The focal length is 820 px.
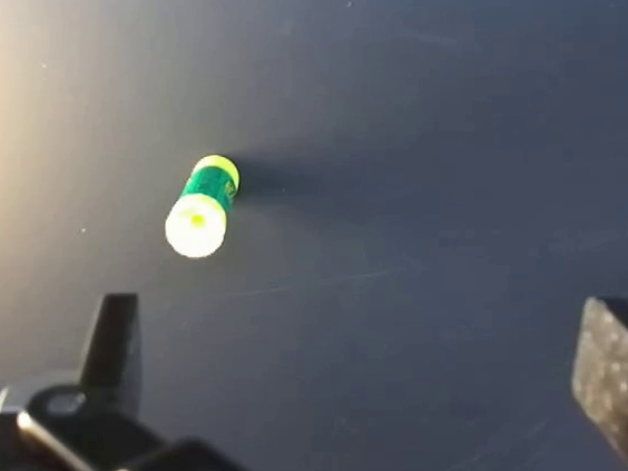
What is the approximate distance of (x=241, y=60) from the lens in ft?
1.686

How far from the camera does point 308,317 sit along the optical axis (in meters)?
0.569

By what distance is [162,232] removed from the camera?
547mm

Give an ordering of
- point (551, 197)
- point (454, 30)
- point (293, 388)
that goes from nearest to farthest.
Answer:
point (454, 30)
point (551, 197)
point (293, 388)

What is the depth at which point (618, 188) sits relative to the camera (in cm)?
54.4

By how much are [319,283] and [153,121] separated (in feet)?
0.512

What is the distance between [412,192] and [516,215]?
6.8cm

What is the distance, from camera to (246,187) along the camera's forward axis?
539mm

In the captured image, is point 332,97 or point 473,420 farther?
point 473,420

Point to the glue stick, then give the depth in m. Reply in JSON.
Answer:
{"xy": [208, 200], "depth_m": 0.431}

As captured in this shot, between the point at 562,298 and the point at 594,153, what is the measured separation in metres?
0.099

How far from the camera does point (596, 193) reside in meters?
0.545

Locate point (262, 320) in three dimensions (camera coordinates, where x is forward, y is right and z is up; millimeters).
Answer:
(568, -37, -59)

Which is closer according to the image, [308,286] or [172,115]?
[172,115]

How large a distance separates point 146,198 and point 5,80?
0.120m

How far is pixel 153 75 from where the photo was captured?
0.515m

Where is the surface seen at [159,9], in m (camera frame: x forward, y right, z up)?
(0.503, -0.097, 0.142)

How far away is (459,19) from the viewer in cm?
51.1
